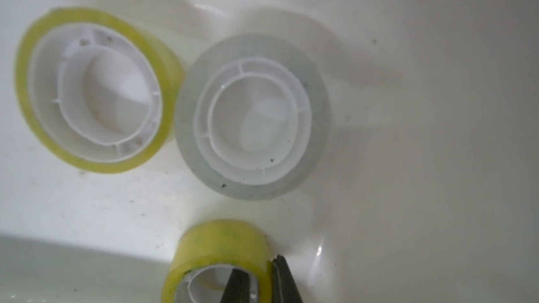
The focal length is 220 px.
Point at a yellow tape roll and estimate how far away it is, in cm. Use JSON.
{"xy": [39, 82], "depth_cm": 6.0}
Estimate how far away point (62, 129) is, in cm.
6.5
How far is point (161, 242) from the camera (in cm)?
9.6
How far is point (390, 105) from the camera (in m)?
0.086
